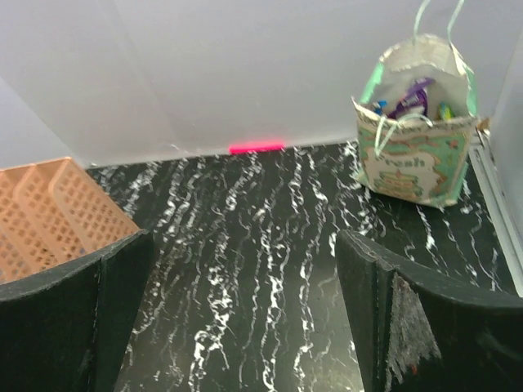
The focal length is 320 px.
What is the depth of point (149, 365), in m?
0.584
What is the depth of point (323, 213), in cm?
69.3
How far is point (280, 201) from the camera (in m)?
0.747
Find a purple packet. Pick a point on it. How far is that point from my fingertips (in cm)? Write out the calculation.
Where the fingertips would meet: pixel (244, 235), depth ≈ 14.9 cm
Purple packet: pixel (414, 101), depth ≈ 56.6 cm
Forward = object depth − fingertip depth = 56.6 − 14.9 = 41.7 cm
Right of the fingertips ≈ 27.9 cm
Down from the fingertips ≈ -19.0 cm
Distance = √(forward² + right² + down²) = √(41.7² + 27.9² + (-19.0)²) = 53.6 cm
